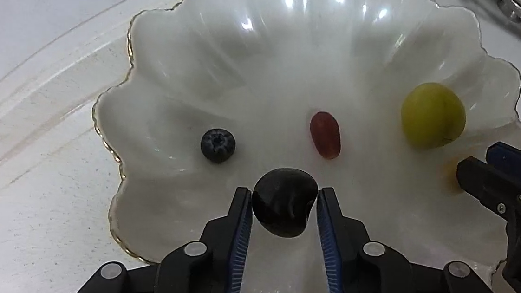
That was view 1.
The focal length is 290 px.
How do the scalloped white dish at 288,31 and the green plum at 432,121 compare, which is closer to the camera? green plum
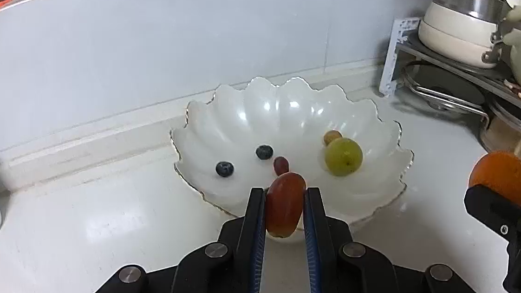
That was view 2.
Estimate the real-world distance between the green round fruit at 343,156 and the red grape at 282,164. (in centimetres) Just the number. 7.7
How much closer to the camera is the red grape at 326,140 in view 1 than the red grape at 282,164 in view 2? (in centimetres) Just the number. 16.9
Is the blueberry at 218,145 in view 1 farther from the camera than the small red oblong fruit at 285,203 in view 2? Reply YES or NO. YES
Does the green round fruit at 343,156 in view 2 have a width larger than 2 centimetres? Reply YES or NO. YES
